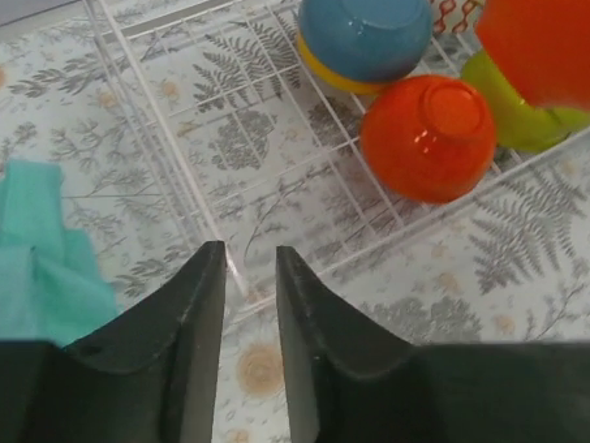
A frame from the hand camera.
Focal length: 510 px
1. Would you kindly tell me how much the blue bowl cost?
I'm sorry, but I can't tell the blue bowl's price from the photo.
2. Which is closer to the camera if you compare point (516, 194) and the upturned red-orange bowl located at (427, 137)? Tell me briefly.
The upturned red-orange bowl located at (427, 137) is nearer.
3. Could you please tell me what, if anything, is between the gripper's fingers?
Nothing appears to be held between the gripper's dark fingers.
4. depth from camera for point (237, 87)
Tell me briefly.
47.5 centimeters.
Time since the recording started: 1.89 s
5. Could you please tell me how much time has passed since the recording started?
1.89 s have passed since the recording started.
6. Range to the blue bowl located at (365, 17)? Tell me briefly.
I'd say 39.6 centimeters.
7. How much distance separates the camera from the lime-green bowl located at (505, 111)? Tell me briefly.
It's about 43.5 centimeters away.
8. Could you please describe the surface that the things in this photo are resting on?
They are on a pale surface printed with a grey leafy, floral pattern.
